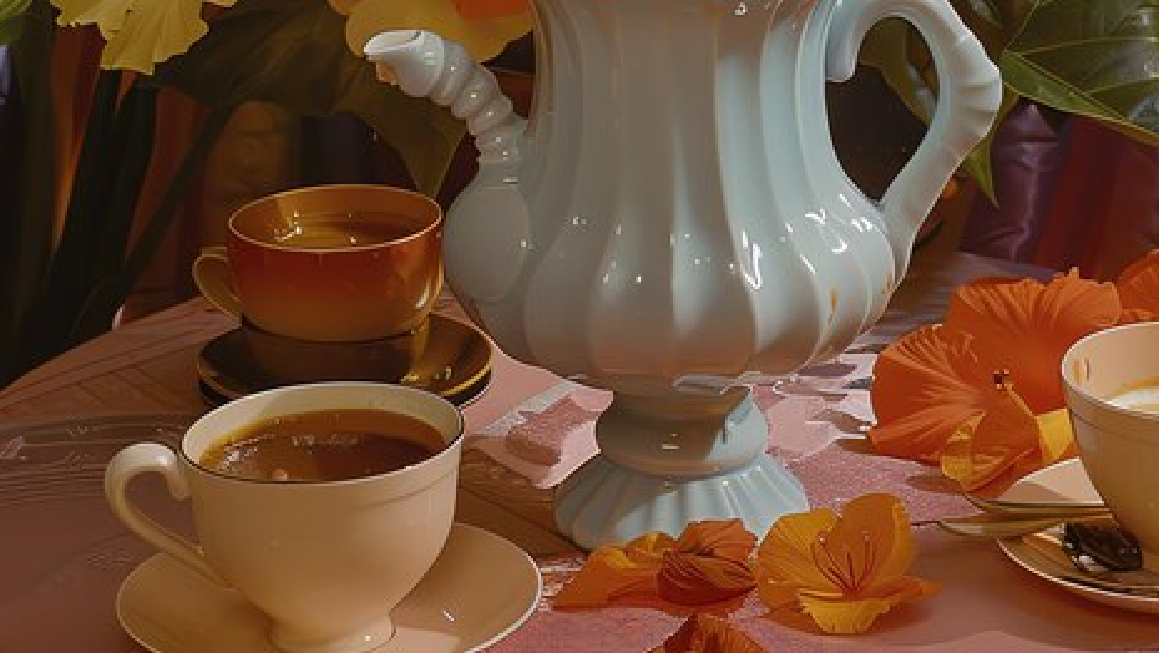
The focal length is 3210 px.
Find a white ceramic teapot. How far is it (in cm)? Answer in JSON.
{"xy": [689, 195], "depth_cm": 116.4}
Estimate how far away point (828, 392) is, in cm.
137.0
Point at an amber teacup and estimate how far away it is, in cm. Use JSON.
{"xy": [330, 262], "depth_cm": 127.1}
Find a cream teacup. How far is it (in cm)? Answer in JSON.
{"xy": [307, 522], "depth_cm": 106.6}
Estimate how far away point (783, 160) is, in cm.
118.1
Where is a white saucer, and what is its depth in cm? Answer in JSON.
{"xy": [414, 651], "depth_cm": 110.0}
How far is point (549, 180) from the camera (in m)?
1.186
